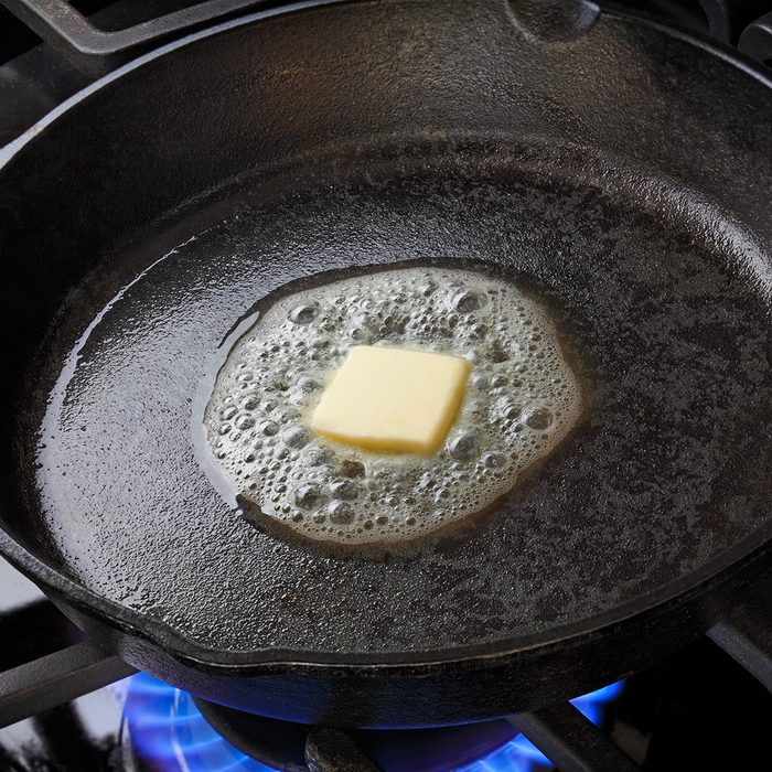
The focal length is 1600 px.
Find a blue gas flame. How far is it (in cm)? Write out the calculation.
Location: (207, 752)
Edges: (128, 730), (596, 721)
Size in pixels = √((596 - 128)² + (730 - 721)²) = 468 px
Physical size ≈ 11.8 cm
Depth = focal length × physical size / size in pixels = 1600 × 11.8 / 468 = 40.3 cm
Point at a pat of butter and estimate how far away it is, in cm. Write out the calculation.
Location: (393, 399)
Edges: (313, 413), (465, 386)
Size in pixels = √((465 - 313)² + (413 - 386)²) = 154 px
Physical size ≈ 4.1 cm
Depth = focal length × physical size / size in pixels = 1600 × 4.1 / 154 = 42.6 cm
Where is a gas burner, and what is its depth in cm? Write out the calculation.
Location: (287, 743)
Edges: (124, 735), (596, 721)
Size in pixels = √((596 - 124)² + (735 - 721)²) = 472 px
Physical size ≈ 11.9 cm
Depth = focal length × physical size / size in pixels = 1600 × 11.9 / 472 = 40.3 cm
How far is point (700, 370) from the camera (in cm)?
43.1
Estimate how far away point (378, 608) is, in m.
0.384
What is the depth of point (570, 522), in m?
0.399
